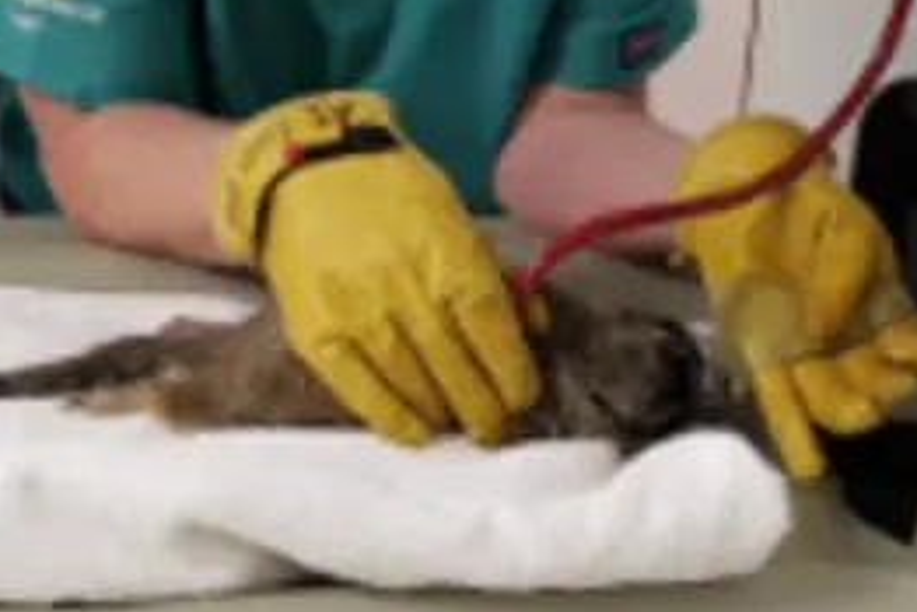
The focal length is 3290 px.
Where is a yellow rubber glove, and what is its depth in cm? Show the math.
Position in the image: (803, 292)
Edges: (729, 124), (866, 431)
Span in pixels = sqrt((866 - 729)^2 + (431 - 124)^2) = 336 px
Physical span: about 17.4 cm
Distance from the camera = focal length * physical span / span in pixels = 3290 * 17.4 / 336 = 170.4 cm
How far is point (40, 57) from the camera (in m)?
1.996
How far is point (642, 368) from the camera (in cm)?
167.5
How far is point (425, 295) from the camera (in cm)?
165.2
